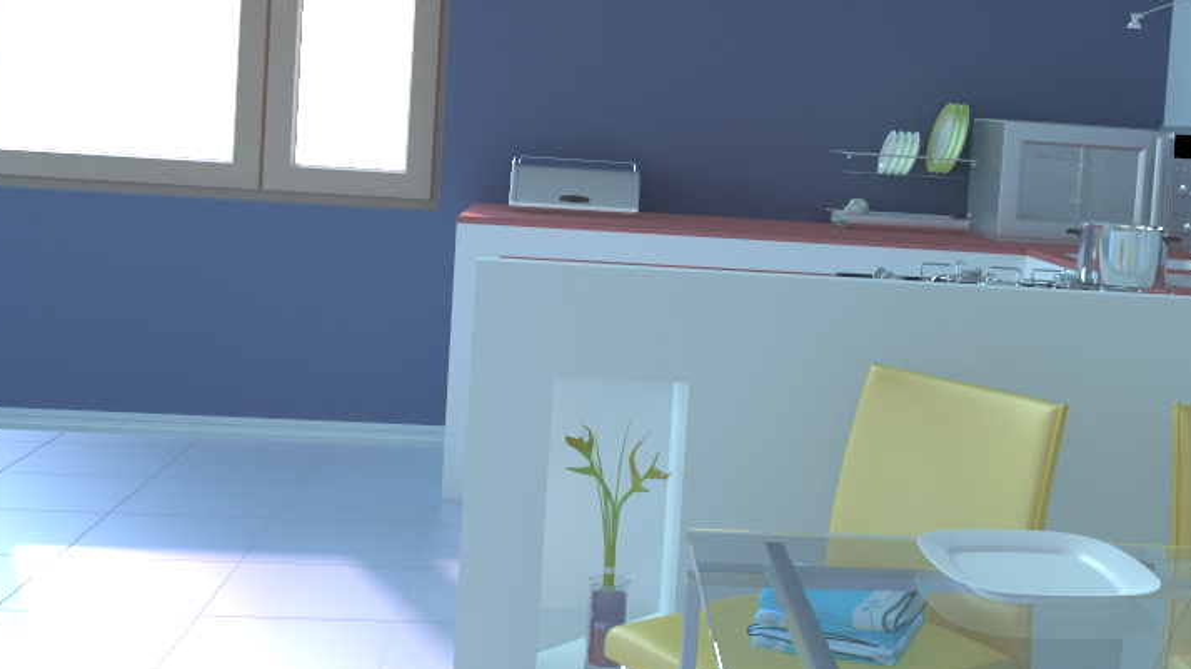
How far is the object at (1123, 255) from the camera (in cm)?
265.4
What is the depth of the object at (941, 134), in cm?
448.5
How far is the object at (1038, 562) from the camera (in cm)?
152.3
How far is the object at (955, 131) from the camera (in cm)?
449.2
